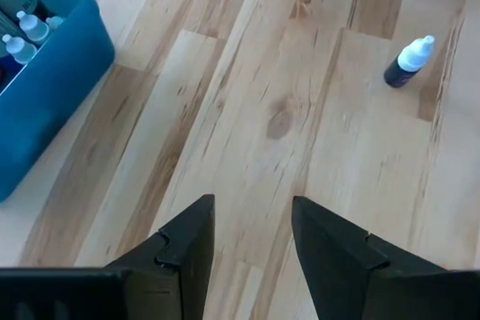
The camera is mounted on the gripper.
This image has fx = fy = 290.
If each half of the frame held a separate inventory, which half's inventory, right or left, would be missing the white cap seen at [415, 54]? left
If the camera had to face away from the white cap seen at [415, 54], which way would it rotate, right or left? left
